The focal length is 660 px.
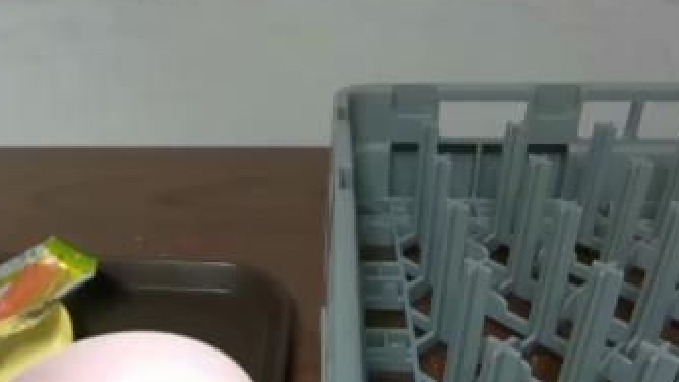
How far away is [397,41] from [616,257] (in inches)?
10.11

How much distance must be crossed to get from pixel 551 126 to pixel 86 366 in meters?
0.339

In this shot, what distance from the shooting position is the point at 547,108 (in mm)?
466

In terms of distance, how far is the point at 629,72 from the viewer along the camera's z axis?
0.589 m

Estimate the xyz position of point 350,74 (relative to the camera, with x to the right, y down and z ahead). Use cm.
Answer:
(0.7, -9.9, 57.9)

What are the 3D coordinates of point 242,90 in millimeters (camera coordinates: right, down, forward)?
(-86, -88, 583)

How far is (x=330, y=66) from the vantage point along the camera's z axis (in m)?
0.575

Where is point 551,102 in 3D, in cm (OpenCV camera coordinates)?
(14.0, -5.8, 46.5)

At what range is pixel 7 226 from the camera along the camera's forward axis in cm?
47.3

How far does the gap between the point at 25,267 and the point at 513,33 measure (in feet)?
1.377

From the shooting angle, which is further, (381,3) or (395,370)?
(381,3)

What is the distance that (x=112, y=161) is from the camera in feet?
1.897

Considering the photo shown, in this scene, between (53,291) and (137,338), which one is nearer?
(137,338)

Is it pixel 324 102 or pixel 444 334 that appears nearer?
pixel 444 334

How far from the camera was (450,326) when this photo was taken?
14.06 inches

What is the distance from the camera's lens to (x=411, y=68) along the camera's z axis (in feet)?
1.897

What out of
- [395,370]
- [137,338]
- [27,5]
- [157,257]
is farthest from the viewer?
[27,5]

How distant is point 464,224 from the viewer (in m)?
0.326

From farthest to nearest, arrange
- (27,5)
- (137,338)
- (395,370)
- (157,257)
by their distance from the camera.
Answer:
(27,5), (157,257), (395,370), (137,338)

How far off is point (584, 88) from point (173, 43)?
12.74 inches

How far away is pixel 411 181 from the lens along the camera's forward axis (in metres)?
0.485

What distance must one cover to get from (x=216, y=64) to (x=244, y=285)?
0.238m

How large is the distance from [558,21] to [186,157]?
332 millimetres
